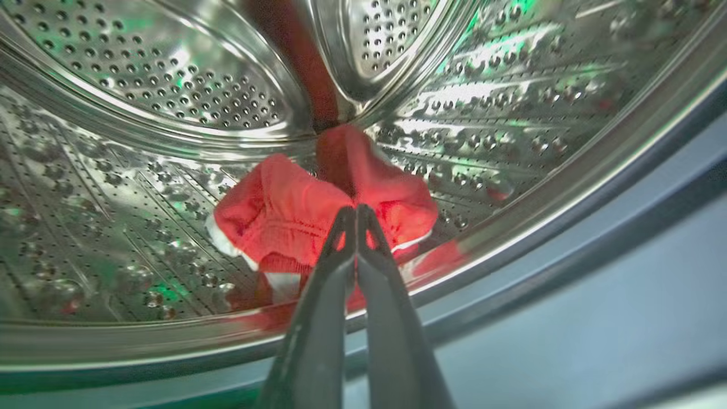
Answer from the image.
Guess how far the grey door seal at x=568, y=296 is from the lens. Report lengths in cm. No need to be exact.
I'd estimate 14 cm.
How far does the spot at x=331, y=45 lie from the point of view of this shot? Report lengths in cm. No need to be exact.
The spot at x=331, y=45 sits about 34 cm away.
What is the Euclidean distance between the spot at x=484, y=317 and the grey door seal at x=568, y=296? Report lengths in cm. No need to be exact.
Around 4 cm.
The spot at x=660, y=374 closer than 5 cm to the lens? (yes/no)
No
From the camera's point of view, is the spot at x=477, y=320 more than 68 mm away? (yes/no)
Yes
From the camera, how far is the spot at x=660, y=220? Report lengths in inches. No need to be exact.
Approximately 5 in.
